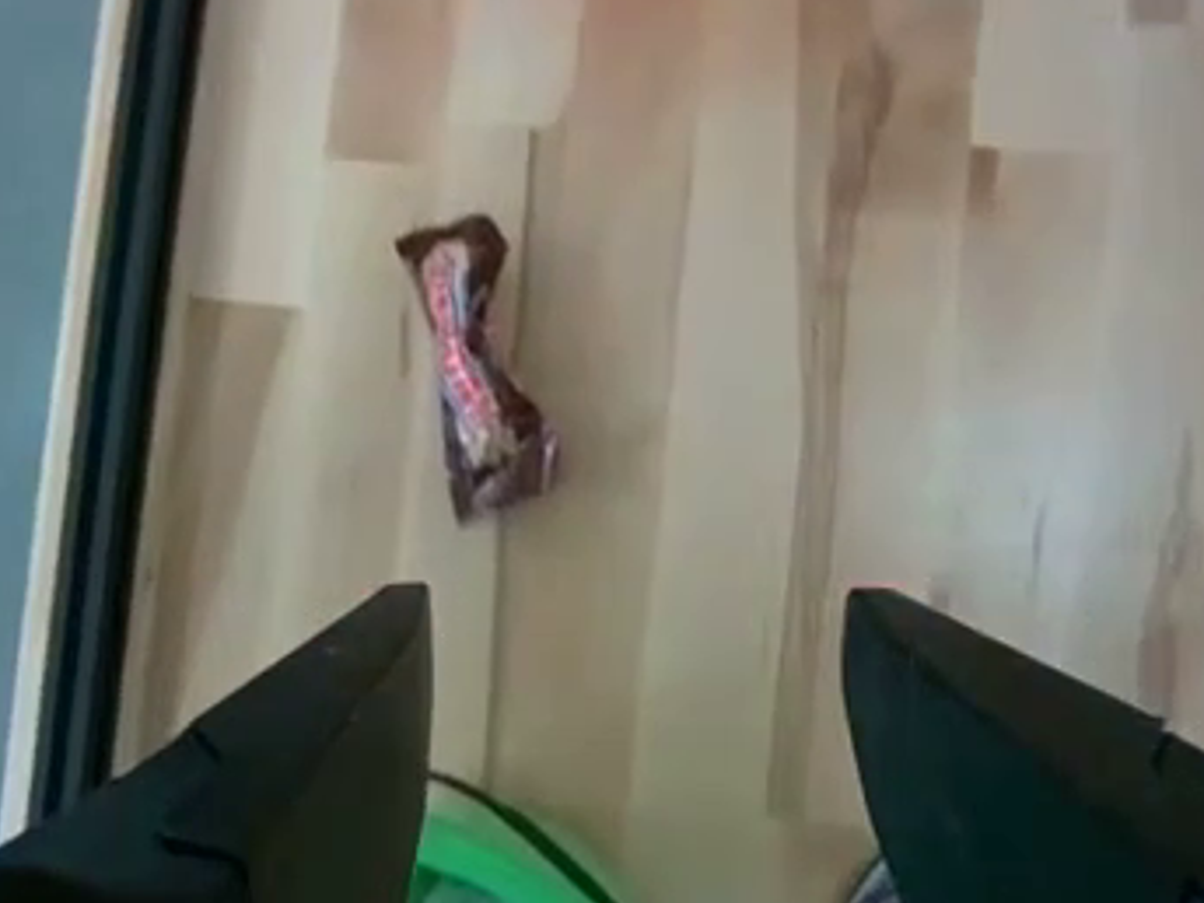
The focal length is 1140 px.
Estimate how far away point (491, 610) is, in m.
0.383
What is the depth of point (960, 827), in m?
0.082
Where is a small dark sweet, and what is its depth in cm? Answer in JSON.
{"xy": [502, 442], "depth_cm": 36.3}
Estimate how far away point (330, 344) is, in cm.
39.9
